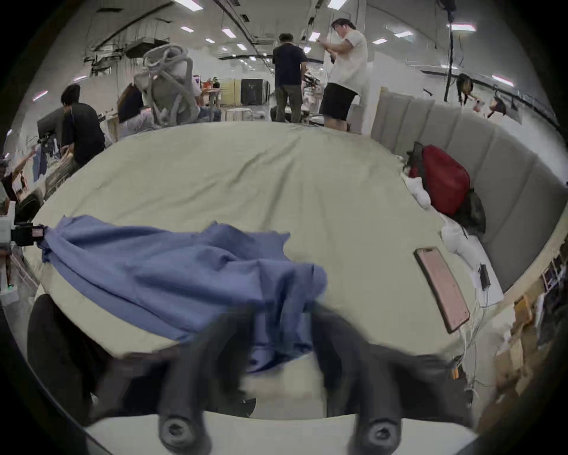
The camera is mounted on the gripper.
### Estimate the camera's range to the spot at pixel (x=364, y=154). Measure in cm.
60.2 cm

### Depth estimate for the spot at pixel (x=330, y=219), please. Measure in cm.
28.9 cm

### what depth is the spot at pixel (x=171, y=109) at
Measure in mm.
882 mm

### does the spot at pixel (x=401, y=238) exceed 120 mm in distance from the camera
yes

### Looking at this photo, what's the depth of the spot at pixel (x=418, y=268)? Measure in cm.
22.3 cm

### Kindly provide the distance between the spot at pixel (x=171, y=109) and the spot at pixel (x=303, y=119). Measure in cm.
300.1 cm

